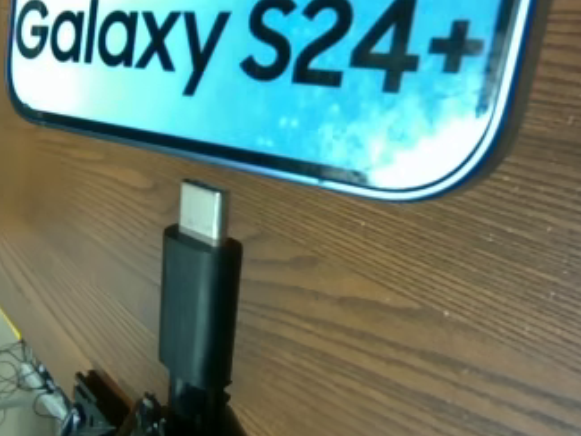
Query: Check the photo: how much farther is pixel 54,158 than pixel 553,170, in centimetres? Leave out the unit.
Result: 35.6
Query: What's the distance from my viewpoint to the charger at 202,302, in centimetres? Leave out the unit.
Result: 8.3
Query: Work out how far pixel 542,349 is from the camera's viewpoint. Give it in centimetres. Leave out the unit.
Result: 26.0
